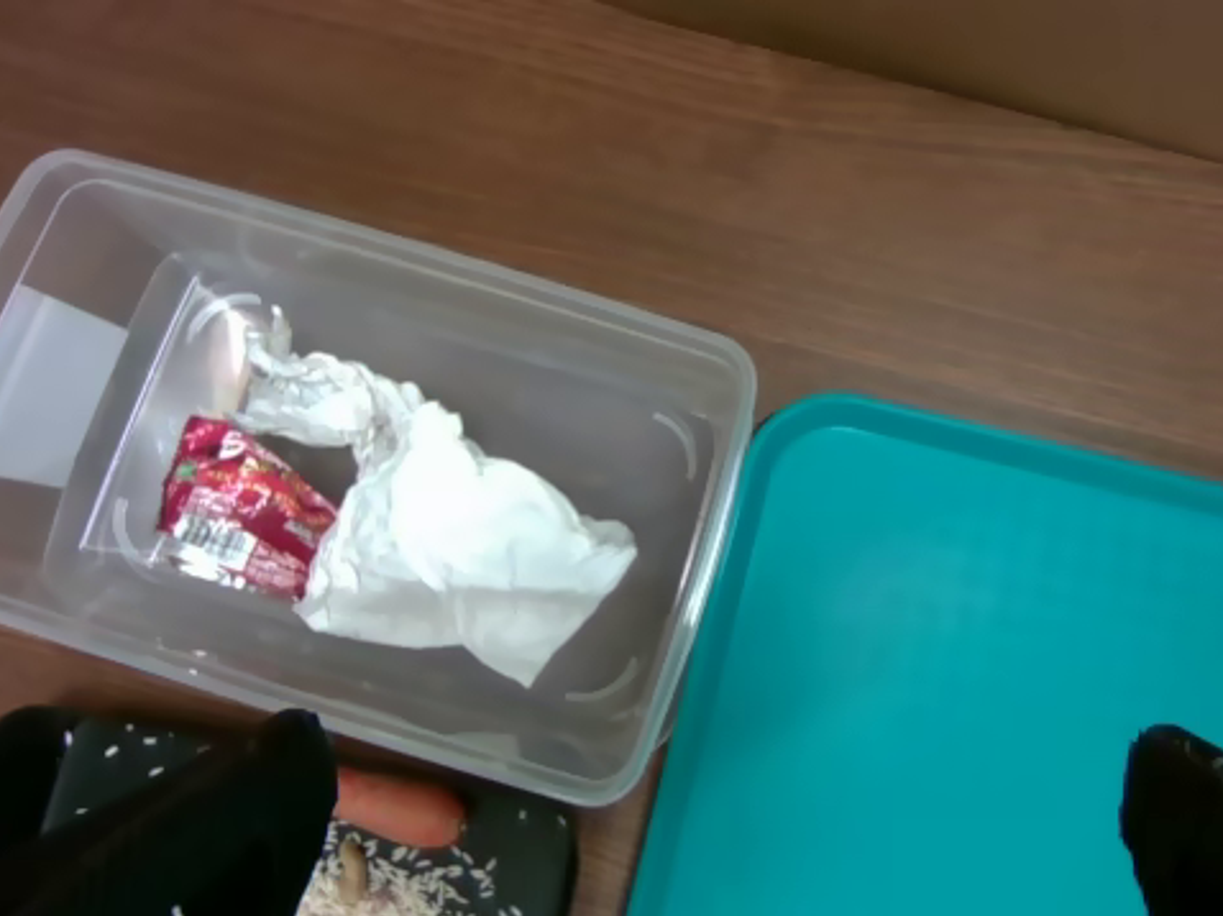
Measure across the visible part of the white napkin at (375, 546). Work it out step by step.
True size ~ 10.8 cm
Edges: (318, 631), (459, 421)
Apparent size = sqrt((459 - 318)**2 + (631 - 421)**2) = 253 px
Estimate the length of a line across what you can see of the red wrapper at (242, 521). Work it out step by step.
True size ~ 6.6 cm
Edges: (221, 582), (267, 452)
Apparent size = sqrt((267 - 221)**2 + (582 - 452)**2) = 138 px
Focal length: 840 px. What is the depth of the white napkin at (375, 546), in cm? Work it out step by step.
Depth = focal length * true size / apparent size = 840 * 10.8 / 253 = 35.9 cm
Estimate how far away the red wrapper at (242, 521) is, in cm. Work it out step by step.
Depth = focal length * true size / apparent size = 840 * 6.6 / 138 = 40.2 cm
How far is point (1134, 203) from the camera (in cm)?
45.2
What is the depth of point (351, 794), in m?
0.376
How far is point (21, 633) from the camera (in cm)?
41.0
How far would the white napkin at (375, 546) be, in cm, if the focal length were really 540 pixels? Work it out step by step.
Depth = focal length * true size / apparent size = 540 * 10.8 / 253 = 23.1 cm
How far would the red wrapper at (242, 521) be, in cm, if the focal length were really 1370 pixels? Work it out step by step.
Depth = focal length * true size / apparent size = 1370 * 6.6 / 138 = 65.5 cm
